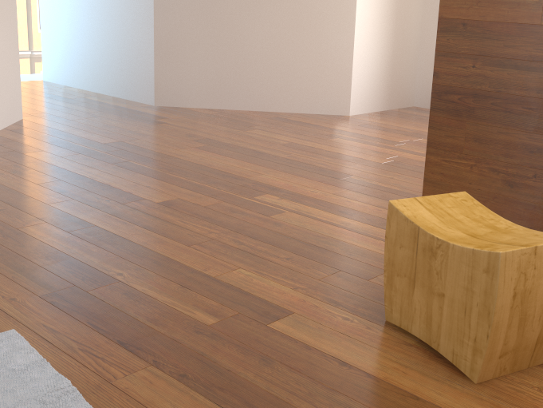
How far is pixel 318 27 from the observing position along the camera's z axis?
643 cm

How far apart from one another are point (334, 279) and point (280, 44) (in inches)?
161

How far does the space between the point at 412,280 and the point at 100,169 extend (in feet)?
8.50

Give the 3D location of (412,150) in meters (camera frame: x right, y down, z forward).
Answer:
(1.06, -0.40, 5.24)

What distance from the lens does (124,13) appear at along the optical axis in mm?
6808

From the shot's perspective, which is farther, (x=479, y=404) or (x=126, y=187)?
(x=126, y=187)

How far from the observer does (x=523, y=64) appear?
9.13 ft

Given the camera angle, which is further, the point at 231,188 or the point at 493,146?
the point at 231,188

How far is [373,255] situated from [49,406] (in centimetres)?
158

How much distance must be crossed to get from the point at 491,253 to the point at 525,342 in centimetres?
35

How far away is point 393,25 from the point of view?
22.4ft

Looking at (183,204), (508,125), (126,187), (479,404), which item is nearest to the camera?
(479,404)

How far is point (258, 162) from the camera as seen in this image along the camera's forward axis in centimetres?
470

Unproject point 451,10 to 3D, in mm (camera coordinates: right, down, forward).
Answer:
(773, -829, 2965)

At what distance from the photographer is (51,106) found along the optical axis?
648 centimetres

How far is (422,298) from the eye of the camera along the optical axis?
2270mm

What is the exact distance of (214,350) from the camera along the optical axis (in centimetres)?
225

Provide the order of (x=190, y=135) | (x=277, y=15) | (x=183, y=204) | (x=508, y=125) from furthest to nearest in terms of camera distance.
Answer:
(x=277, y=15)
(x=190, y=135)
(x=183, y=204)
(x=508, y=125)

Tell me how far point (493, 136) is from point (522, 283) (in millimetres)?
1096

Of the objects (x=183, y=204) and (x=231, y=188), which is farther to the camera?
(x=231, y=188)

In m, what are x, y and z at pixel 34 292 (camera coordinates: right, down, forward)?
(-0.85, 0.32, 2.64)

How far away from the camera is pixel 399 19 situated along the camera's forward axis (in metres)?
6.87

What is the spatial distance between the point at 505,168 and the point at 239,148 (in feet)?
8.23
